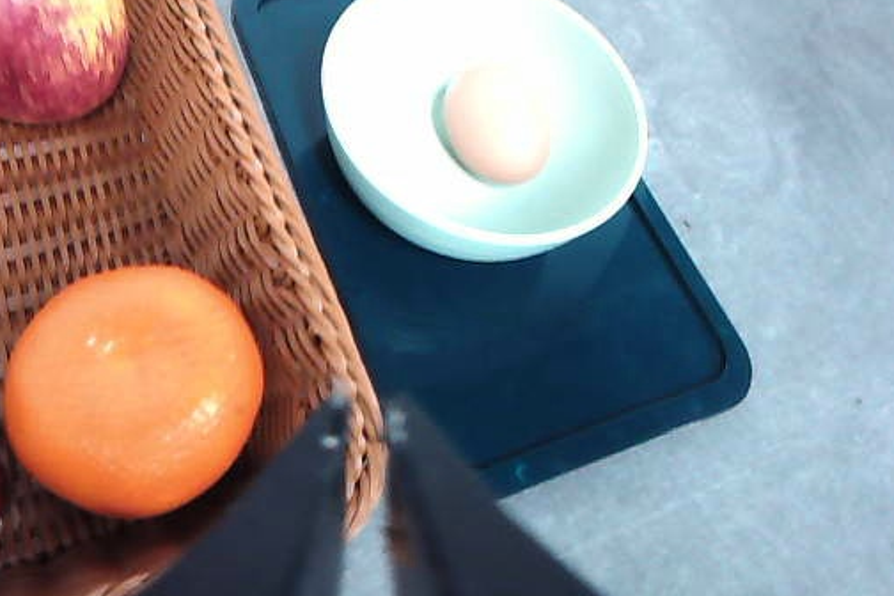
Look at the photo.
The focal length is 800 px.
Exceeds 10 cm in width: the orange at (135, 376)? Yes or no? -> no
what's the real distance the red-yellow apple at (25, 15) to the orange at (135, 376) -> 13.5 cm or so.
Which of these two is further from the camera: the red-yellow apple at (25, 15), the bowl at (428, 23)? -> It's the bowl.
